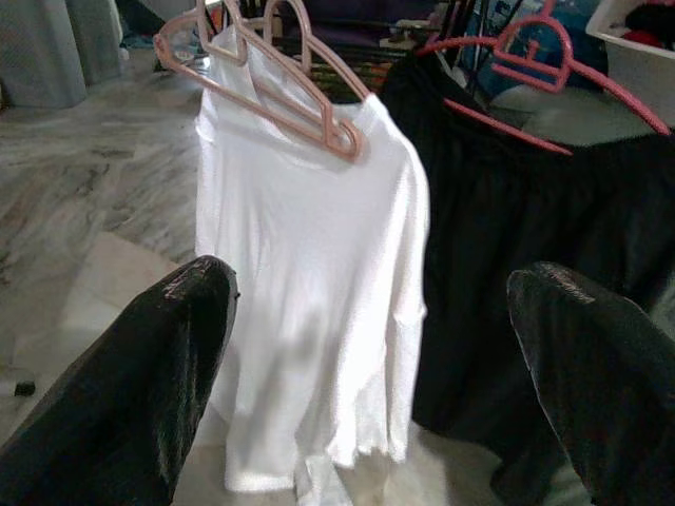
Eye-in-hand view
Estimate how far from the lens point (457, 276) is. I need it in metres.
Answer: 0.460 m, roughly.
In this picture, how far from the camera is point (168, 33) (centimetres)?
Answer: Approximately 48.3 cm.
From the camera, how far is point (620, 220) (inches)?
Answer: Point (620, 220) sits about 14.4 in away.
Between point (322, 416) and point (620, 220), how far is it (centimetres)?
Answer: I'd say 37.4 cm.
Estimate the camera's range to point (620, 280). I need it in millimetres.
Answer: 379 mm, roughly.
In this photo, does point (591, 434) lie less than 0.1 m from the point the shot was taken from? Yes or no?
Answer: Yes
